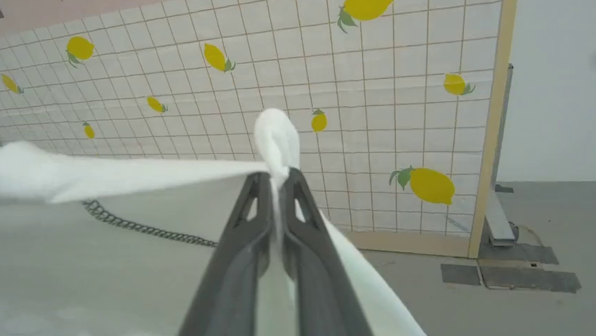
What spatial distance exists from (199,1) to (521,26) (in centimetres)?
60.5

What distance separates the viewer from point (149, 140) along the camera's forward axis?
0.81 m

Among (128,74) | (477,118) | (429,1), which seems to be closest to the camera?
(429,1)

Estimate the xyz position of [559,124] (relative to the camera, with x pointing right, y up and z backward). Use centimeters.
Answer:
(55.4, 9.3, -76.7)

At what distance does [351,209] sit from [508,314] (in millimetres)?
340

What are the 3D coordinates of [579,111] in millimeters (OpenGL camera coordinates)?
(579, 117, -741)

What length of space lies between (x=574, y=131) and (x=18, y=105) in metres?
1.34

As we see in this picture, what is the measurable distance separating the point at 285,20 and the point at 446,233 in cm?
54.5

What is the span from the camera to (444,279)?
2.498ft

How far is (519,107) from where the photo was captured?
2.498ft

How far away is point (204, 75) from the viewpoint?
668mm

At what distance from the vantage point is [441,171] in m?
0.68

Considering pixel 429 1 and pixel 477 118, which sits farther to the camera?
pixel 477 118

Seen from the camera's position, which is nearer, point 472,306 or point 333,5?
point 333,5

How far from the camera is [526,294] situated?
2.311 ft

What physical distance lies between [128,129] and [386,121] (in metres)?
0.59

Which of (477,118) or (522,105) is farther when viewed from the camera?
(522,105)

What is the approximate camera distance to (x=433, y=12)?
51.9cm

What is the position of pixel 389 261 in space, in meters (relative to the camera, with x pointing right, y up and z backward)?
(0.206, -0.212, -0.818)

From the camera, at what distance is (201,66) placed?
65.6 cm

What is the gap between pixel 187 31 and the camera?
620 millimetres

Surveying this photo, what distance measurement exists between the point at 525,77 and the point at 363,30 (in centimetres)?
39.3

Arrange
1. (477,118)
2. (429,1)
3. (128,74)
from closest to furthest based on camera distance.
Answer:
(429,1) < (477,118) < (128,74)
